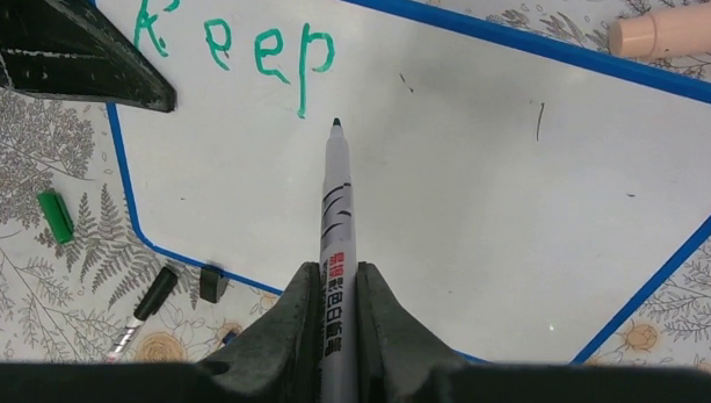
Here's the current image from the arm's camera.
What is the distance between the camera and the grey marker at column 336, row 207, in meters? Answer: Estimated at 0.147 m.
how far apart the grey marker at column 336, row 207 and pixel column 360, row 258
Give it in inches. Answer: Estimated: 5.9 in.
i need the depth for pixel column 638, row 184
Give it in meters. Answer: Pixel column 638, row 184 sits about 0.208 m away.
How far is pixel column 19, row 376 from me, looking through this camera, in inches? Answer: Around 1.3 in.
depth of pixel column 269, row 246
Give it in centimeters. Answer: Looks like 31.3 cm.
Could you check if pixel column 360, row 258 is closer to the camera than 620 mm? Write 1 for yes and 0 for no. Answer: 1
